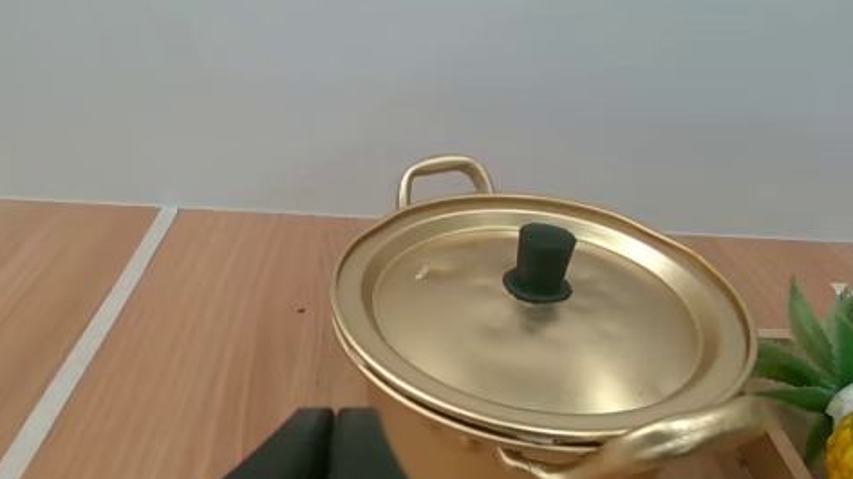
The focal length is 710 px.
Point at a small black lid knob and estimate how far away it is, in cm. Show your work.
Position in the image: (535, 281)
Opposite edges: (536, 303), (542, 223)
Apparent size = √((542 - 536)² + (303 - 223)²) = 80 px
True size ≈ 3.2 cm
Distance from the camera = focal length · true size / apparent size = 710 · 3.2 / 80 = 28.4 cm
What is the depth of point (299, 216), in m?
0.498
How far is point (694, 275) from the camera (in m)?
0.311
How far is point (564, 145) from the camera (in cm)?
47.5
